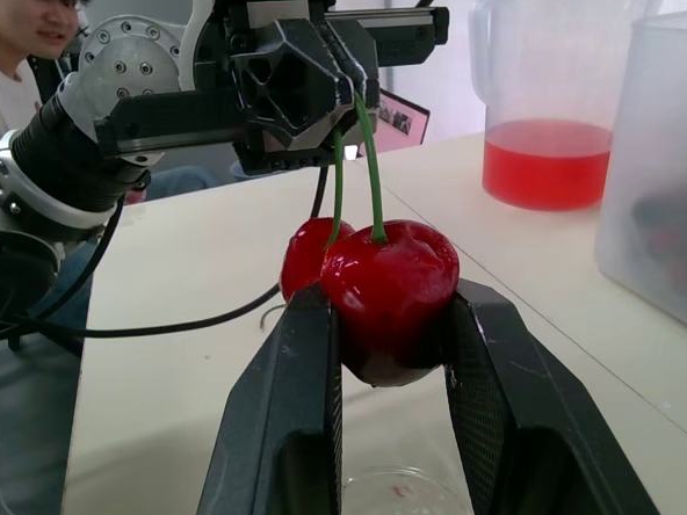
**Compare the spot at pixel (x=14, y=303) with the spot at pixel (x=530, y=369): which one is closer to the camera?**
the spot at pixel (x=530, y=369)

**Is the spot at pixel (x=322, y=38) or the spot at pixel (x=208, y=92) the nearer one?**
the spot at pixel (x=322, y=38)

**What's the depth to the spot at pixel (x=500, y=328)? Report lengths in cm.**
around 7.0 cm

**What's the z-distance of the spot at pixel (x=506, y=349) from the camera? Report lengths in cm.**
around 6.6 cm

